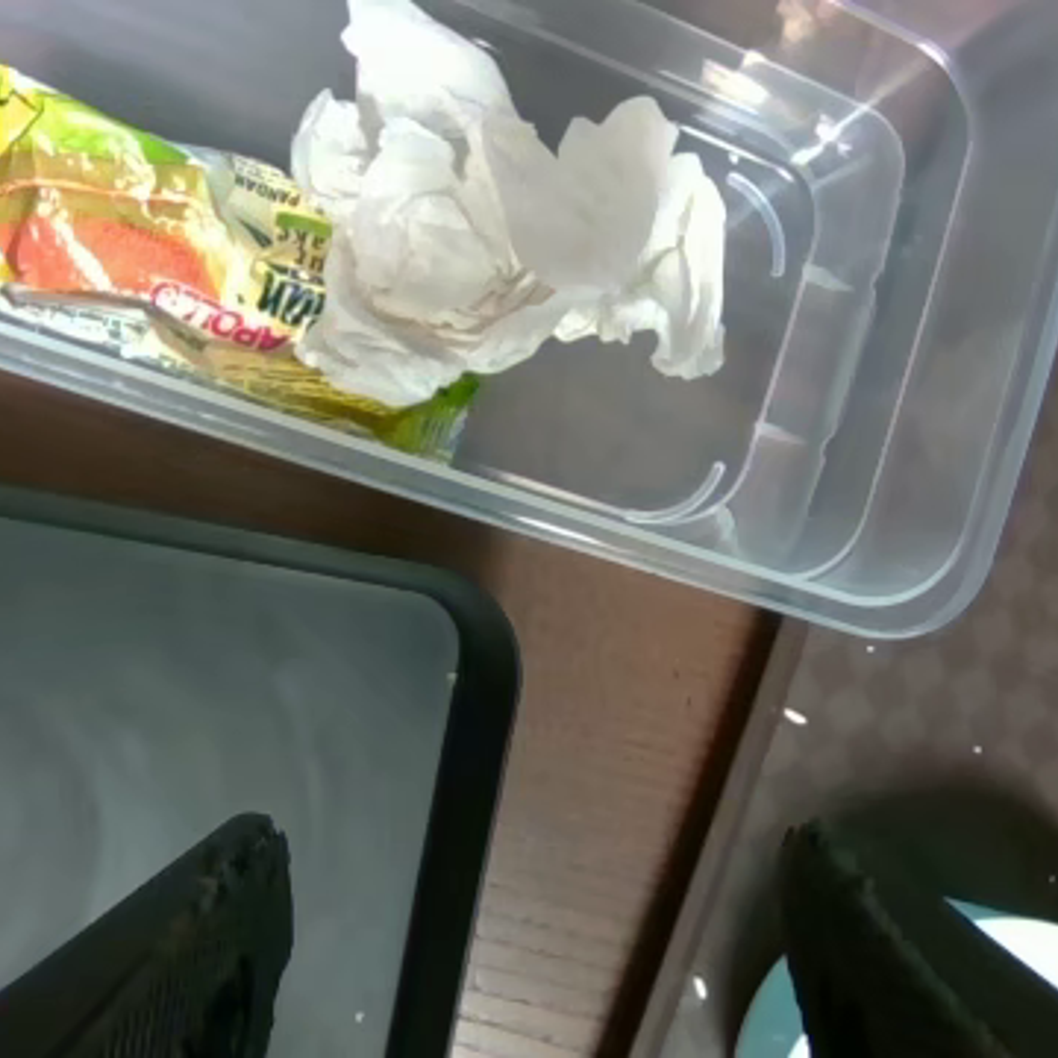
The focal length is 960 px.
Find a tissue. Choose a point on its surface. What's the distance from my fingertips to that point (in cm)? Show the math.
Where the fingertips would meet: pixel (523, 868), depth ≈ 9.5 cm
Tissue: pixel (509, 245), depth ≈ 19.4 cm
Forward = object depth - fingertip depth = 19.4 - 9.5 = 9.9 cm
Right of the fingertips ≈ -0.4 cm
Down from the fingertips ≈ -9.2 cm
Distance = √(forward² + right² + down²) = √(9.9² + (-0.4)² + (-9.2)²) = 13.5 cm
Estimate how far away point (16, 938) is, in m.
0.238
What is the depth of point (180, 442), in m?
0.245
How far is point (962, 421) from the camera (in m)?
0.177
